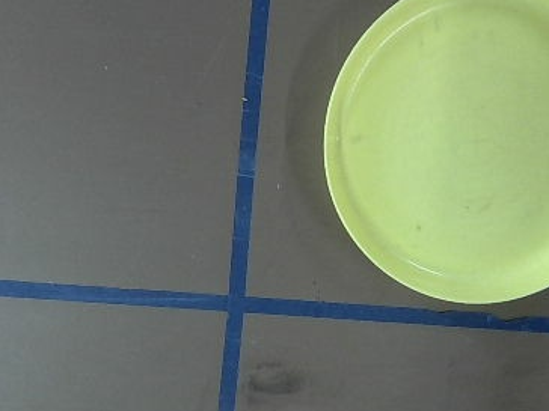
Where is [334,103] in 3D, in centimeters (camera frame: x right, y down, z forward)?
(3.3, -5.6, 38.9)

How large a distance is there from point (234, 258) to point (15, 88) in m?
0.156

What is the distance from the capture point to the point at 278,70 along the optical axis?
1.297 feet

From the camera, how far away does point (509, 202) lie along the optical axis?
41.2cm

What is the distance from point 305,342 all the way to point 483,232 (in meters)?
0.123

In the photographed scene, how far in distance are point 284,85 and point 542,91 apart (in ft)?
0.482

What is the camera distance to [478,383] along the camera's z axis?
0.430m

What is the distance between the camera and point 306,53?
396mm

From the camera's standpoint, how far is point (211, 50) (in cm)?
39.1

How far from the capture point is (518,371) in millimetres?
431

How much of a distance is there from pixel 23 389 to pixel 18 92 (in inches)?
6.85

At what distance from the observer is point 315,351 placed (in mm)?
419

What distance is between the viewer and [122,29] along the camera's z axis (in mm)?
385

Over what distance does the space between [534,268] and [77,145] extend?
10.75 inches

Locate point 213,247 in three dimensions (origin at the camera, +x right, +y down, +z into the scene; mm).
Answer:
(-36, 25, 405)

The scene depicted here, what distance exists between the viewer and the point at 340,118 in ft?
1.294

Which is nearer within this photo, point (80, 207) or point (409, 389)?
point (80, 207)

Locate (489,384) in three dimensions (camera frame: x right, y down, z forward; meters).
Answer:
(0.132, 0.110, 0.431)

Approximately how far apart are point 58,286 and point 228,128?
135mm
